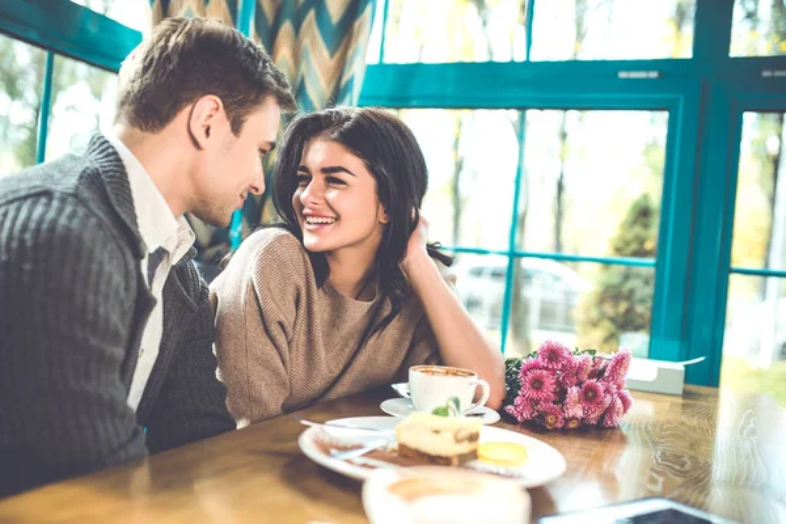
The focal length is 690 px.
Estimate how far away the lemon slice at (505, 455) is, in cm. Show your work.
Edges: (477, 452), (527, 455)
Real span ≈ 6.5 cm
Span in pixels = √((527 - 477)² + (455 - 452)²) = 50 px
Depth = focal length × real span / span in pixels = 690 × 6.5 / 50 = 89.7 cm
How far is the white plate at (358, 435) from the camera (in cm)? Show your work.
Edges: (298, 445), (563, 457)
Real span ≈ 33.7 cm
Span in pixels = √((563 - 298)² + (457 - 445)²) = 265 px
Depth = focal length × real span / span in pixels = 690 × 33.7 / 265 = 87.7 cm
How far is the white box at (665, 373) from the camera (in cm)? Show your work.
Edges: (630, 360), (704, 360)
Real span ≈ 18.6 cm
Span in pixels = 704 - 630 = 74 px
Depth = focal length × real span / span in pixels = 690 × 18.6 / 74 = 173.4 cm
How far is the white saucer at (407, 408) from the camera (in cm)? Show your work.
Edges: (379, 405), (499, 415)
Real span ≈ 20.9 cm
Span in pixels = √((499 - 379)² + (415 - 405)²) = 120 px
Depth = focal length × real span / span in pixels = 690 × 20.9 / 120 = 120.2 cm
